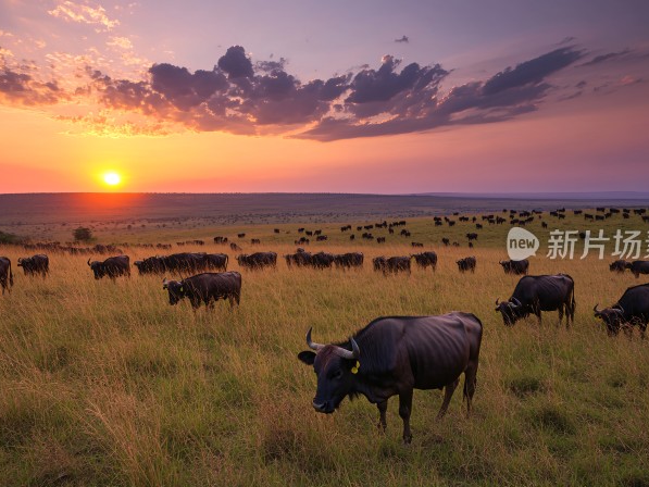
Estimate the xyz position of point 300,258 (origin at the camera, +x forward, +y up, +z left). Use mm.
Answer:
(22437, -851, 1382)

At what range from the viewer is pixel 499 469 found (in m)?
4.42

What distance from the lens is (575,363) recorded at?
7.68m

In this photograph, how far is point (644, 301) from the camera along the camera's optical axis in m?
9.32

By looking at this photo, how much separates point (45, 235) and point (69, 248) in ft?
158

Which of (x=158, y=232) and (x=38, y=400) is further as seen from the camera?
(x=158, y=232)

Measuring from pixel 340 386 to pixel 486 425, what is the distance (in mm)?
2175

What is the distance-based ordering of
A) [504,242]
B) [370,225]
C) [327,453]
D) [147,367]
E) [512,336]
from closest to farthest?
[327,453]
[147,367]
[512,336]
[504,242]
[370,225]

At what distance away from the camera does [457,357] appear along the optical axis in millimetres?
5201

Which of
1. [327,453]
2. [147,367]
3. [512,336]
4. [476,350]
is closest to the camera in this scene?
[327,453]

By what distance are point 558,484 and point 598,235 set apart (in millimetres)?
44563

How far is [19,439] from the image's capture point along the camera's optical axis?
4.84m

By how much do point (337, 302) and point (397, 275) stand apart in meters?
7.24

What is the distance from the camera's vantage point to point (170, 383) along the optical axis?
20.2 feet

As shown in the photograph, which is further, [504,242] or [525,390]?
[504,242]

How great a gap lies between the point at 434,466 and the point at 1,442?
5.25m

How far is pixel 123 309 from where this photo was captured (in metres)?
10.5

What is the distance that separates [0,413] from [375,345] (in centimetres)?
491

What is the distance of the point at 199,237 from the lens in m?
52.2

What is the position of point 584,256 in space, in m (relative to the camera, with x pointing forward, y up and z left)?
(30.19, -0.96, -19.39)

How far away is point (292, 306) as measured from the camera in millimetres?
11437

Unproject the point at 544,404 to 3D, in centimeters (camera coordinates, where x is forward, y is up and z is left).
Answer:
(576, -232, -314)
